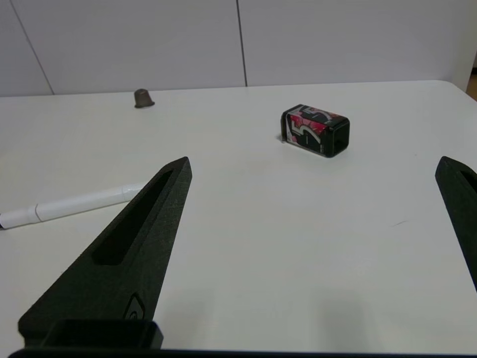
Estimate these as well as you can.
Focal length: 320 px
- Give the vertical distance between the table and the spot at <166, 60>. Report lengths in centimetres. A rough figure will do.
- It's 6 cm up.
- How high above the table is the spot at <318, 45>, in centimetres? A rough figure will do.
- It's 7 cm up.
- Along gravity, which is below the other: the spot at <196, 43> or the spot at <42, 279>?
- It's the spot at <42, 279>.
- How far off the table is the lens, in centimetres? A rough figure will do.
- The camera is at 21 cm.
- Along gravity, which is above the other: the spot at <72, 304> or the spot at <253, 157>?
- It's the spot at <72, 304>.
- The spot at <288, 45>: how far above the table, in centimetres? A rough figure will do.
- Its height is 8 cm.
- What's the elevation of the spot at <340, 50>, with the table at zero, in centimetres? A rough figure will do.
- Its height is 6 cm.
